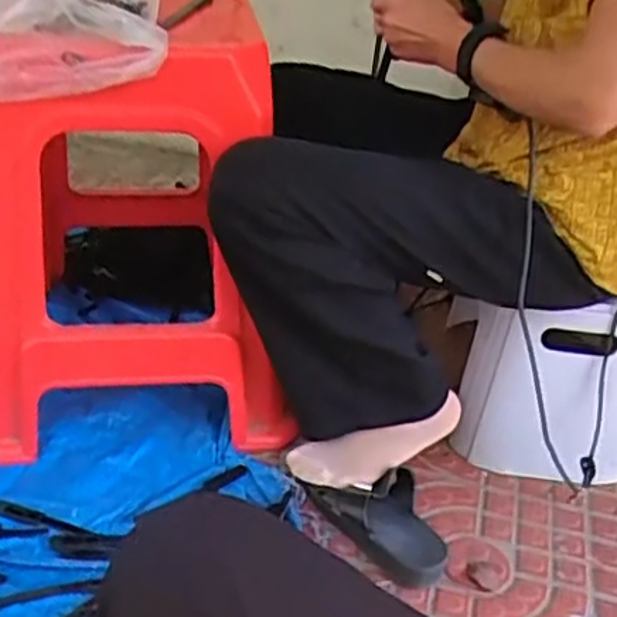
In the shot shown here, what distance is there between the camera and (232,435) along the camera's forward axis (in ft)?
3.475

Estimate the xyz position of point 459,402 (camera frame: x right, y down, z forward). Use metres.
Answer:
(0.188, 0.118, 1.047)

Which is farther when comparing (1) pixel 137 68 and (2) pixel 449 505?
(2) pixel 449 505

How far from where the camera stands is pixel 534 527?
3.324 feet

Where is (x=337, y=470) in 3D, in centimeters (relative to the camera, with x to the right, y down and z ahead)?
(3.5, 19.5, 100.0)

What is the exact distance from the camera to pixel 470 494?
3.424 ft

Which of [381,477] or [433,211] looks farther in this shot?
[381,477]

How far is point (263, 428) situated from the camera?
1058mm

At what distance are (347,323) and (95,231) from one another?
25.16 inches

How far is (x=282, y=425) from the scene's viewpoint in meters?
1.055

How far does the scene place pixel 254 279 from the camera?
87.3 cm

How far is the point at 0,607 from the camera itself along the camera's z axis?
84.8cm

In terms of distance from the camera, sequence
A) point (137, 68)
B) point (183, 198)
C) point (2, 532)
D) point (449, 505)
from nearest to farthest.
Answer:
1. point (137, 68)
2. point (2, 532)
3. point (449, 505)
4. point (183, 198)

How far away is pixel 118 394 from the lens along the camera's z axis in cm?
110.3

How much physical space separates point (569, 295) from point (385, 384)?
9.08 inches

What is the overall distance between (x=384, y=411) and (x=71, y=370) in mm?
373

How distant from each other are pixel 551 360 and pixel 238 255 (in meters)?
0.409

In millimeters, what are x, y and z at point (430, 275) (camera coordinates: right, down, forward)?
(132, -36, 907)

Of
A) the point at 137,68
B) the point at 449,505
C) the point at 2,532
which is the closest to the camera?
the point at 137,68

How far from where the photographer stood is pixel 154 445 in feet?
3.475

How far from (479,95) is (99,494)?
0.627m

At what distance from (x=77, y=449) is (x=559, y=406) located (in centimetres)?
60.7

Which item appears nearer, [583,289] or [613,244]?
[613,244]
